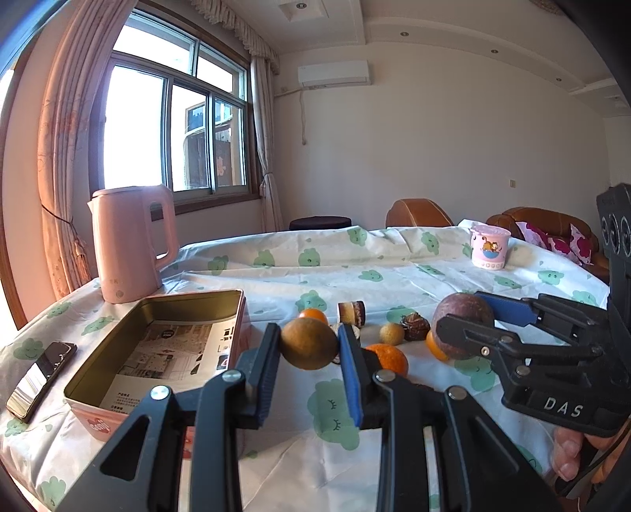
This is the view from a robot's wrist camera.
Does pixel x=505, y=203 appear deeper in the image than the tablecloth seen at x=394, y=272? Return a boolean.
true

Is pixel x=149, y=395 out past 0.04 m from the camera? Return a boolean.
true

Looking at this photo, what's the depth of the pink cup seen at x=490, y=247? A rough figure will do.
approx. 40 cm

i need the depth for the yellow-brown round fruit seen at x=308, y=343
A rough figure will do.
approx. 10 cm

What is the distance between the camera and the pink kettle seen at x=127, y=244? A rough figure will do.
approx. 35 cm

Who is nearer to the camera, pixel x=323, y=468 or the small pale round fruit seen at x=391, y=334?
pixel x=323, y=468

